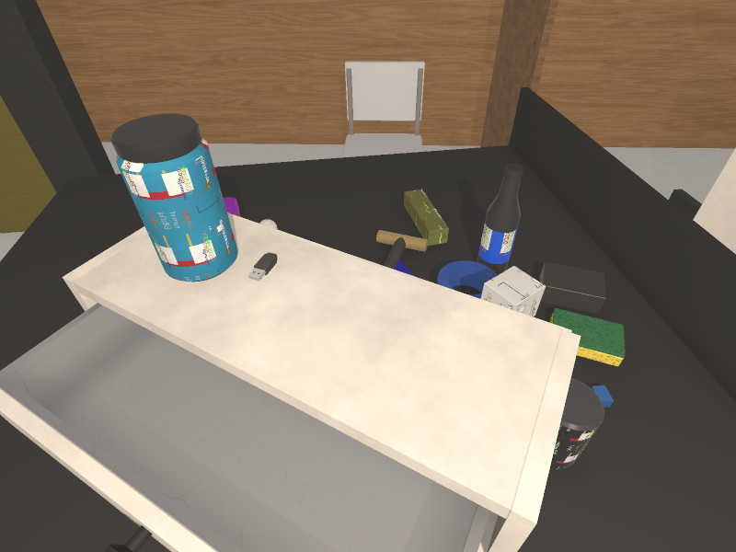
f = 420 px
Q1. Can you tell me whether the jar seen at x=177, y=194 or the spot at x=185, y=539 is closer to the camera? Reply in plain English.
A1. Pretty sure it's the spot at x=185, y=539.

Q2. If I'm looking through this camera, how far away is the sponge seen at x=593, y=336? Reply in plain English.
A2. 70 cm, roughly.

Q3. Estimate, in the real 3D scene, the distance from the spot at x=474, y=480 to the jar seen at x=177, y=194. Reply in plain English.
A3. Estimated: 31 cm.

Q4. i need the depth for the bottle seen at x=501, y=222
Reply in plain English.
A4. About 76 cm.

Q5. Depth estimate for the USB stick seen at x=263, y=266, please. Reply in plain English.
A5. 42 cm or so.

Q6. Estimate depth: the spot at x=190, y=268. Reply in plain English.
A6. Around 40 cm.

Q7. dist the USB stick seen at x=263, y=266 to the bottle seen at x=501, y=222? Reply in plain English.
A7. It's about 49 cm.

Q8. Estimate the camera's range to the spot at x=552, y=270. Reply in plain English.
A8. It's about 80 cm away.

